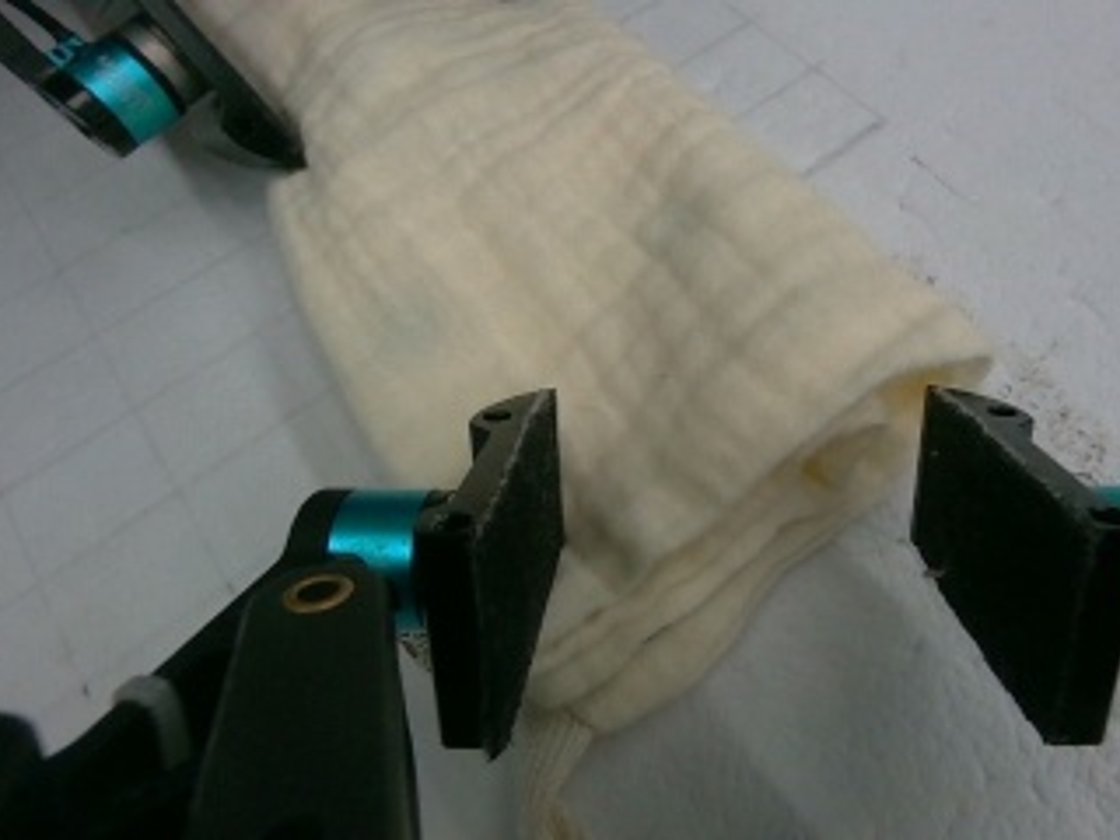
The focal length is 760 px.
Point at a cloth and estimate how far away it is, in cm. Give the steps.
Location: (656, 295)
Opposite edges: (366, 425), (840, 217)
Span in pixels = √((840 - 366)² + (425 - 217)²) = 518 px
Physical span ≈ 7.5 cm
Depth = focal length · physical span / span in pixels = 760 · 7.5 / 518 = 11.0 cm
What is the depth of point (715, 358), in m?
0.102
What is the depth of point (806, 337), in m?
0.099
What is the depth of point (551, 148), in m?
0.137
